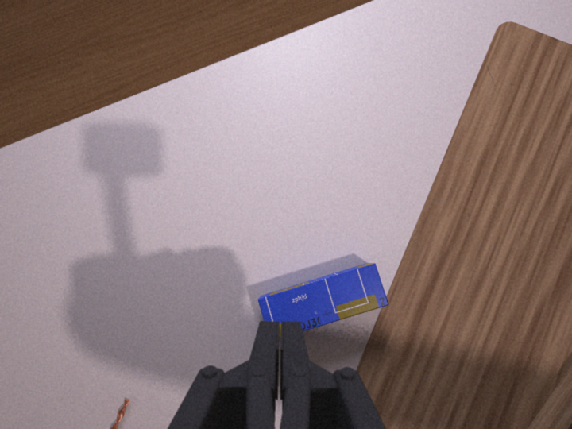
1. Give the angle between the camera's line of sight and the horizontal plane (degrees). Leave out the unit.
84
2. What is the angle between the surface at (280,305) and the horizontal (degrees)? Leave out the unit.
0
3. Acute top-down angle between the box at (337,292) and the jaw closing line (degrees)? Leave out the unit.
18
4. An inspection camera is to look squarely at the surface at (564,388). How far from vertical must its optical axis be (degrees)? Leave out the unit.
90
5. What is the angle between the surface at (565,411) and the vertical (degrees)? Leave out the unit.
89
